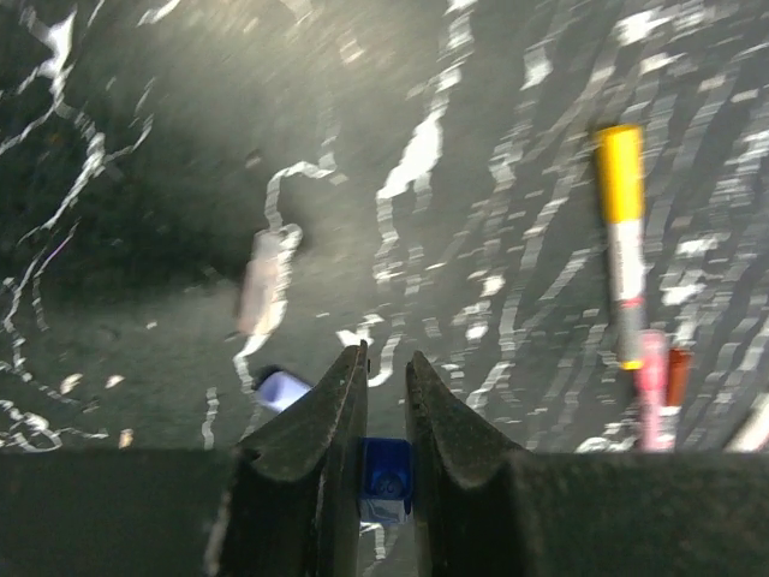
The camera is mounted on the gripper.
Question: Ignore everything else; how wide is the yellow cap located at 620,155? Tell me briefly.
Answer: Looks like 1.7 cm.

